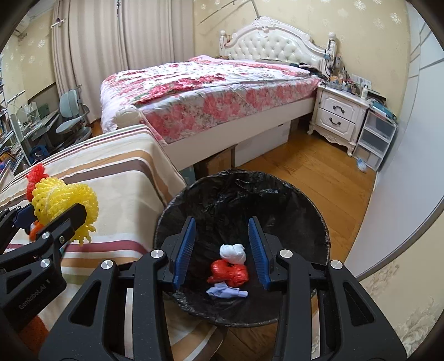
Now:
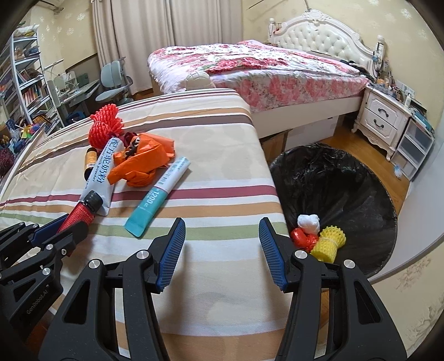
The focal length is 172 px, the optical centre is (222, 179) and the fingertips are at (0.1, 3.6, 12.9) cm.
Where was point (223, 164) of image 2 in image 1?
[101, 220]
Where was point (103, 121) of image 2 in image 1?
[33, 182]
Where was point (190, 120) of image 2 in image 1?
[93, 172]
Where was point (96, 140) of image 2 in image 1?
[30, 198]
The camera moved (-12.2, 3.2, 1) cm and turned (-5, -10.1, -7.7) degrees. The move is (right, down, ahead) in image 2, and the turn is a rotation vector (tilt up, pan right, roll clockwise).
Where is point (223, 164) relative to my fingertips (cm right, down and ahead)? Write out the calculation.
Same point in image 1: (101, 220)
Lens distortion: too large to triangulate
Depth by eye ≈ 18.3 cm
Right of the camera = (x - centre x) × depth / focal length = (223 - 222) × 18.3 / 172 = 0.1 cm
Down from the camera = (y - centre y) × depth / focal length = (164 - 179) × 18.3 / 172 = -1.6 cm
Offset = (right, down, depth) - fingertips = (0.1, -1.6, 18.3) - (0.1, 3.6, 12.9) = (0.0, -5.2, 5.4) cm
Would the fingertips close on that exact spot? no
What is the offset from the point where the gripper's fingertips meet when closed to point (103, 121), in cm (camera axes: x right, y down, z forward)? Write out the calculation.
Same point in image 1: (33, 182)
Lens distortion: too large to triangulate
Depth by eye ≈ 20.5 cm
Right of the camera ≈ -18.2 cm
Down from the camera ≈ -8.8 cm
Offset = (right, down, depth) - fingertips = (-18.2, -8.8, 20.5) - (0.1, 3.6, 12.9) = (-18.3, -12.4, 7.6) cm
Would the fingertips close on that exact spot? no
